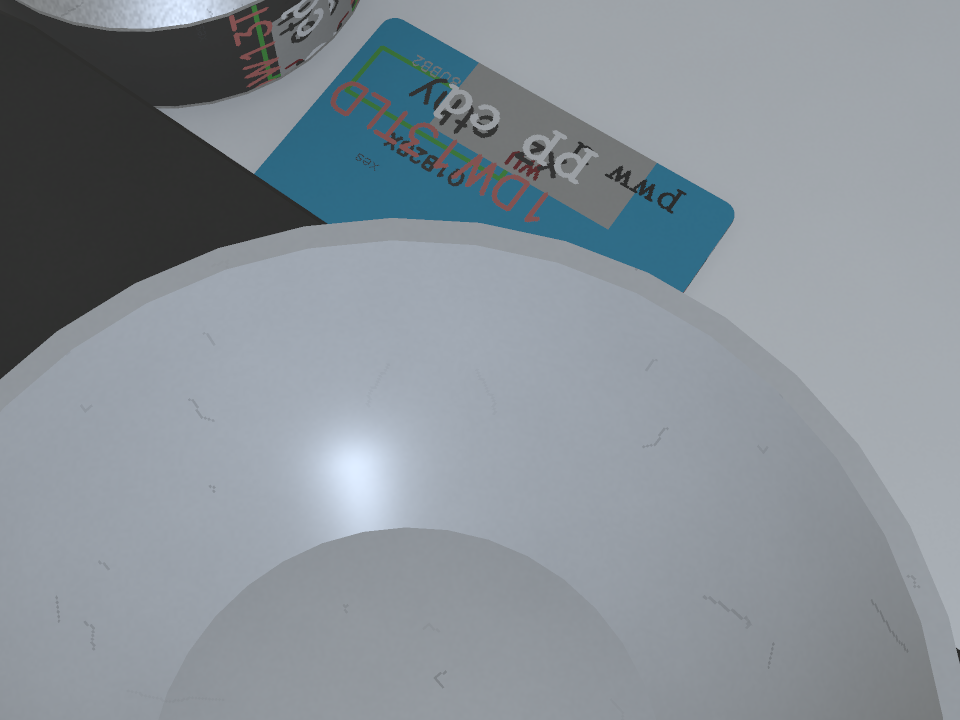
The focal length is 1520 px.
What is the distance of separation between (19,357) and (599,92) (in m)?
0.149

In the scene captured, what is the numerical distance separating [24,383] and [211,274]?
2.4 centimetres

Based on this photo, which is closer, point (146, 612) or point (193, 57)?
point (146, 612)

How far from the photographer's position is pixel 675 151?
31.0 centimetres

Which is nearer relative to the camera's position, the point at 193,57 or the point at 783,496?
the point at 783,496

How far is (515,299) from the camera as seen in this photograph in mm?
182

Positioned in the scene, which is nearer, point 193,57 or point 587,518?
point 587,518

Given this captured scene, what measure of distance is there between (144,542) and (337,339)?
0.034m

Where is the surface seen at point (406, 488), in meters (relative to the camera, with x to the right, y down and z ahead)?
(-0.009, 0.017, 0.195)

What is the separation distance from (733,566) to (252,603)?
0.060m

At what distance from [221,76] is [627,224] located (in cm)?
8.6

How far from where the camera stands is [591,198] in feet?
1.000

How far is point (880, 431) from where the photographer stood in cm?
28.5

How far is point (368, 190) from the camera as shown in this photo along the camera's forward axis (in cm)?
30.6

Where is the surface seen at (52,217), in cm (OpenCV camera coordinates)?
(-6.2, -2.1, 21.9)

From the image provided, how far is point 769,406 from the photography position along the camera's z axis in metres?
0.171

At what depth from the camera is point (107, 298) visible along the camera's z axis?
214 mm

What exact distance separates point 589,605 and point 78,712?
0.064m

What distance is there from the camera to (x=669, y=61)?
12.56 inches

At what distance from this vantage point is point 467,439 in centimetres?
19.3

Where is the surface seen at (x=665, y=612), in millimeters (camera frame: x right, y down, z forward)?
(23, 31, 187)
